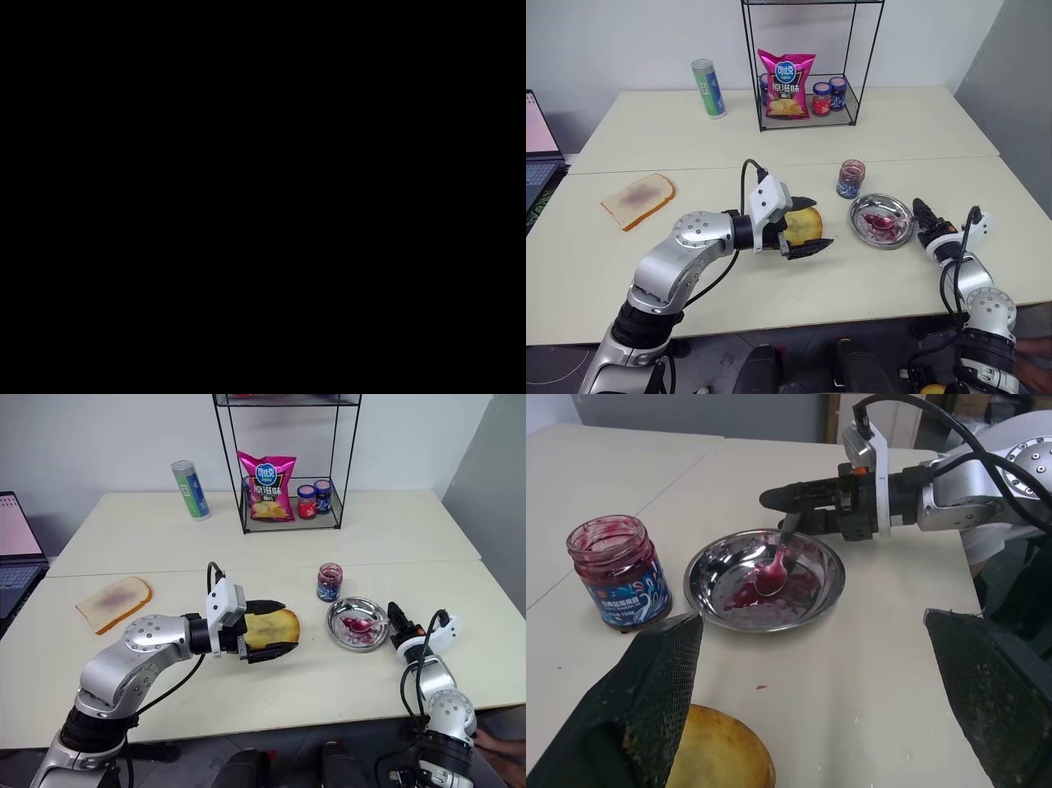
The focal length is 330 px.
the surface at (758, 655)–the round metal dish at (831, 586) distance (millimeters) ... 83
far object the surface at (671, 644) vs the surface at (843, 515) ... surface at (843, 515)
the round metal dish at (831, 586) camera depth (millimeters) ... 272
the spoon at (772, 568) distance from viewpoint (millimeters) ... 296
the surface at (715, 685) observed depth (millimeters) ... 224
lens-to-surface at (995, 467) distance (millimeters) ... 222
